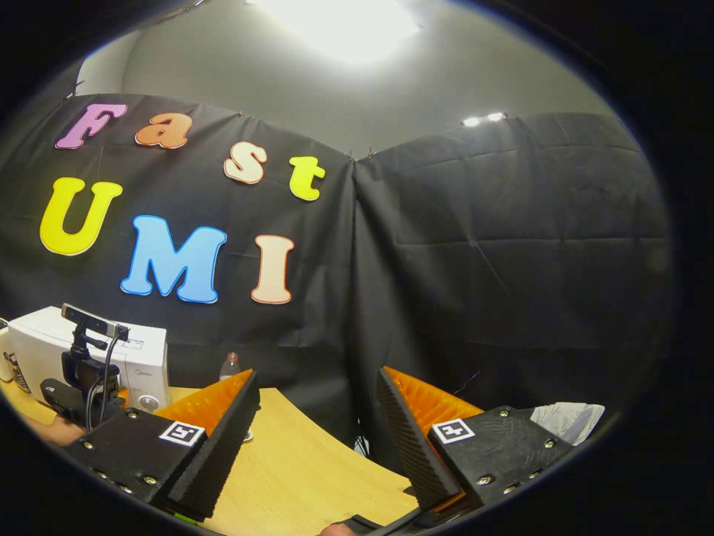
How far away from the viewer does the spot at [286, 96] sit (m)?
I'd say 1.410 m.
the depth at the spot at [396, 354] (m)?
Approximately 0.909 m.
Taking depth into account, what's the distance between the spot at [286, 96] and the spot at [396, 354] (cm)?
215.7 cm or so.
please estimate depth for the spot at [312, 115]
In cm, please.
Somewhere near 152.0 cm.
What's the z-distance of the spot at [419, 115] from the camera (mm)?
1724 mm, roughly.
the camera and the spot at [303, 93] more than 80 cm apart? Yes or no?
Yes.
